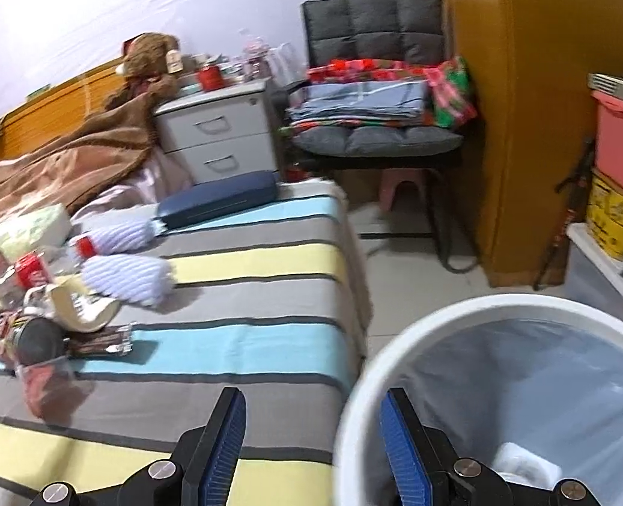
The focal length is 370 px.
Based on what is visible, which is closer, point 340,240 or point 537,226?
point 340,240

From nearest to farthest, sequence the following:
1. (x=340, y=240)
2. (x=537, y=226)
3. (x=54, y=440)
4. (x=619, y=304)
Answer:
(x=54, y=440) < (x=340, y=240) < (x=619, y=304) < (x=537, y=226)

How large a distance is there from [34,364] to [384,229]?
3.993 ft

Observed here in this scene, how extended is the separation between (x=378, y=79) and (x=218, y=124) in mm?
500

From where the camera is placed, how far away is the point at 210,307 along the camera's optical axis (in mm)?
273

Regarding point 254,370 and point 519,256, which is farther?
point 519,256

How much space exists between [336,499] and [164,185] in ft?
3.558

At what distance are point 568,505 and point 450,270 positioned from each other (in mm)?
1091

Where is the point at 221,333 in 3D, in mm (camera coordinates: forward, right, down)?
(248, -63, 55)

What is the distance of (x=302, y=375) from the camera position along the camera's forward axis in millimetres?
208

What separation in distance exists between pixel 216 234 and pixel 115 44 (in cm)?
155.5

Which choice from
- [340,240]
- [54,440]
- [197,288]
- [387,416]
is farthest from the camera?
[340,240]

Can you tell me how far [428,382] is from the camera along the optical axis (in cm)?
22.8

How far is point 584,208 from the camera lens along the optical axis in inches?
30.93

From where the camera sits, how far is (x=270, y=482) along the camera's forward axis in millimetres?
152

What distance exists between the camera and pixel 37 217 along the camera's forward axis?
408 millimetres

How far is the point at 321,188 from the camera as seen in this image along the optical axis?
1.433 feet

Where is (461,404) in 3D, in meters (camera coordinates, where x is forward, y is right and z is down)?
(0.249, 0.115, 0.112)

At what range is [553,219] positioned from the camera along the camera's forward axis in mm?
844

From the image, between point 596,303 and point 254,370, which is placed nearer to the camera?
point 254,370

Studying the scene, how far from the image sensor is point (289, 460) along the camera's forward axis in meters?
0.162

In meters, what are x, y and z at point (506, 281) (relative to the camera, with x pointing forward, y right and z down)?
(0.970, 0.565, 0.067)

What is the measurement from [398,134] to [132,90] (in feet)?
3.193
